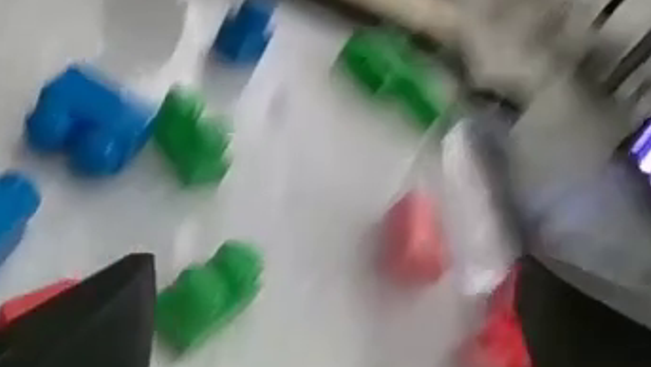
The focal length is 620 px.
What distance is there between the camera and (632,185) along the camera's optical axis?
2.863m

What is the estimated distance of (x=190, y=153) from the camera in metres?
0.397

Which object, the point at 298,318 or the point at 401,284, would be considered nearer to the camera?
the point at 298,318

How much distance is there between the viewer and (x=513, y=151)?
0.676 meters

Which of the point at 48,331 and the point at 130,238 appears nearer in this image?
the point at 48,331

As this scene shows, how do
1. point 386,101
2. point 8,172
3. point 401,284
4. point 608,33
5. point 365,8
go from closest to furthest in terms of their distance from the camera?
point 8,172
point 401,284
point 386,101
point 365,8
point 608,33

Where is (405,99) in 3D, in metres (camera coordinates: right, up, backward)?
(0.077, 0.082, -0.618)

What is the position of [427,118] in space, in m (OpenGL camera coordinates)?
(0.098, 0.063, -0.614)

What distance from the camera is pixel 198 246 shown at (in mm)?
378

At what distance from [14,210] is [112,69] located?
0.617ft

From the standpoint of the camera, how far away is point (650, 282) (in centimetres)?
232.3

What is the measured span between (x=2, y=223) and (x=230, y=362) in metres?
0.139

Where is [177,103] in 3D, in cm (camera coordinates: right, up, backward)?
(-9.9, 5.3, -40.5)

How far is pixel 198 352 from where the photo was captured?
0.328 meters

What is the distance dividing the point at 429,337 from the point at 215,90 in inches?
9.91

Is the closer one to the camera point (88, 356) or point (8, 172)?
point (88, 356)

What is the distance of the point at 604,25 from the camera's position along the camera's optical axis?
3956 mm

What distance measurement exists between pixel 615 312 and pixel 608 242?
8.263 ft

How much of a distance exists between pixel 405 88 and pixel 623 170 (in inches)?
103.90

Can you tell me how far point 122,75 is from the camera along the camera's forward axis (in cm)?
45.3

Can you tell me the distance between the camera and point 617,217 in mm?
2568

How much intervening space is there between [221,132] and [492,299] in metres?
0.238

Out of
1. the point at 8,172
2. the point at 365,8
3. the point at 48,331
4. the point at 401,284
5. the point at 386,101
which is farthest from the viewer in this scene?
the point at 365,8
